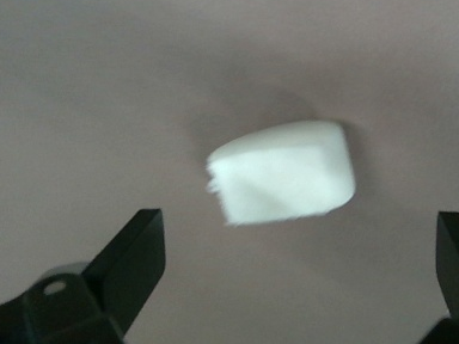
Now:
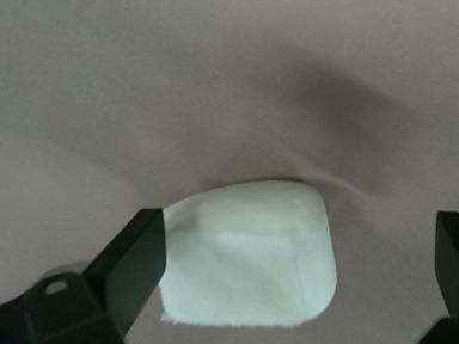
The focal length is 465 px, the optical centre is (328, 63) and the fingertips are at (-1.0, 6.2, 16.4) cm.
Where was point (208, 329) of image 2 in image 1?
[263, 224]
